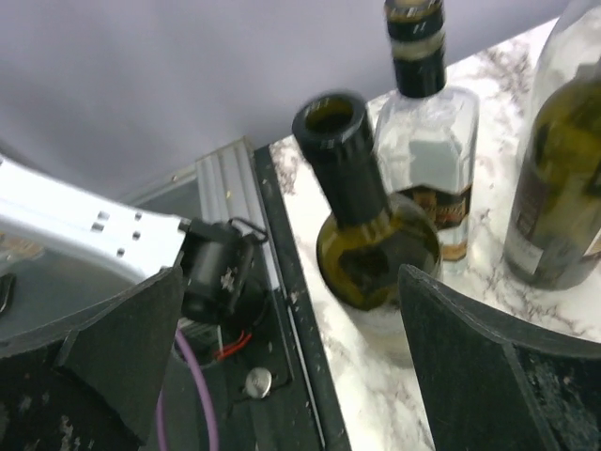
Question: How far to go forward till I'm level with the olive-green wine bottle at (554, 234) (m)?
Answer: 0.084 m.

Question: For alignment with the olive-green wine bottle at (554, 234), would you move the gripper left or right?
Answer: Right.

